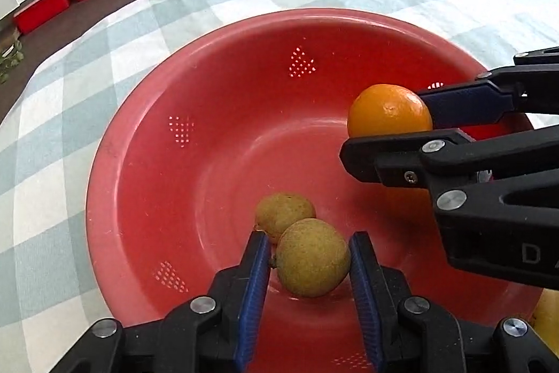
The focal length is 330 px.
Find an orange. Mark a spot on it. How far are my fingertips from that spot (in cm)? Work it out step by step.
Where the fingertips would meet: pixel (306, 244), depth: about 13.1 cm
Orange: pixel (385, 108), depth: about 13.0 cm
Ahead = object depth - fingertip depth = 13.0 - 13.1 = -0.1 cm
Right of the fingertips: about 3.2 cm
Down from the fingertips: about -5.5 cm
Straight-line distance = sqrt(ahead^2 + right^2 + down^2) = sqrt((-0.1)^2 + 3.2^2 + (-5.5)^2) = 6.4 cm
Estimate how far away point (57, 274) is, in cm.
14.9
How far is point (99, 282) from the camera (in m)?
0.096
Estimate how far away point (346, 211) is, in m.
0.169
